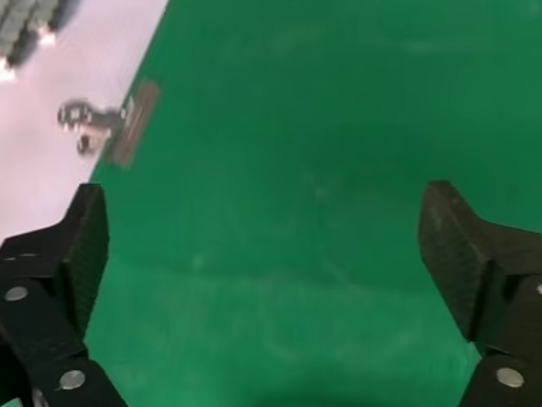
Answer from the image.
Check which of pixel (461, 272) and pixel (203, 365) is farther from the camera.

pixel (203, 365)

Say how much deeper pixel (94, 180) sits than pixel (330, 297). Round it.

3 in

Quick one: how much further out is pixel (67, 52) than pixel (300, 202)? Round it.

11 in

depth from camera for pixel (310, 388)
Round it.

11 in

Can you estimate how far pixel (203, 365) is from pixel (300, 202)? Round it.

4 in

